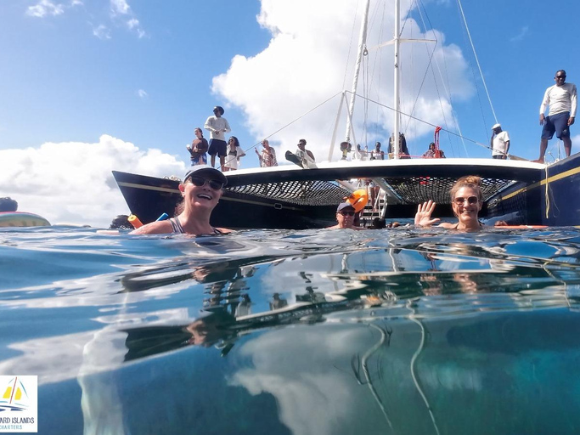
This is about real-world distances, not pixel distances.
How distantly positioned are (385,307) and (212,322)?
0.56 m

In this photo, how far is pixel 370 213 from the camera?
33.4 ft

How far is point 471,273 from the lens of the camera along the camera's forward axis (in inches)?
60.0

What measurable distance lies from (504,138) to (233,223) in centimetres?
701

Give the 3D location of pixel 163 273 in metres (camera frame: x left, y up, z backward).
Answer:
(0.67, -0.30, -1.79)

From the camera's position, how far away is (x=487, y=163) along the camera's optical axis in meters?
5.42

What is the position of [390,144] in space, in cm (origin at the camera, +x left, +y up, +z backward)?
(-327, 237, -1067)

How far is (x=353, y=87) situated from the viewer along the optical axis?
31.1 feet

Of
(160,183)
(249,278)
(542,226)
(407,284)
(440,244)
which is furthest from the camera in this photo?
(160,183)

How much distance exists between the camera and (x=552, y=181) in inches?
197

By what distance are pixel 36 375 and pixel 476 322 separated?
3.75 feet

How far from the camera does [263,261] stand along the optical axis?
2069mm

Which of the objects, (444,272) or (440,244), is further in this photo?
(440,244)

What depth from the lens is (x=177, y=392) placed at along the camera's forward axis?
727 millimetres

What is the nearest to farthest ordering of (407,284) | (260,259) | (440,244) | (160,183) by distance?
(407,284) < (260,259) < (440,244) < (160,183)

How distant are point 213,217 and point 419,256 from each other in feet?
21.1

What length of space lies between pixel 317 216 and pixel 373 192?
2.73 m

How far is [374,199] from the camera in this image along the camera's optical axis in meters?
10.4

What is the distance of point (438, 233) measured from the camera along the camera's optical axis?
3.67m

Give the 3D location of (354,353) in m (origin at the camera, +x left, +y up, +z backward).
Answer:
(-0.16, -0.33, -0.81)

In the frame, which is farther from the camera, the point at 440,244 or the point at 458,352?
the point at 440,244

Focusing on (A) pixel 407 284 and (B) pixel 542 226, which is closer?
(A) pixel 407 284

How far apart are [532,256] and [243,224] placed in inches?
280
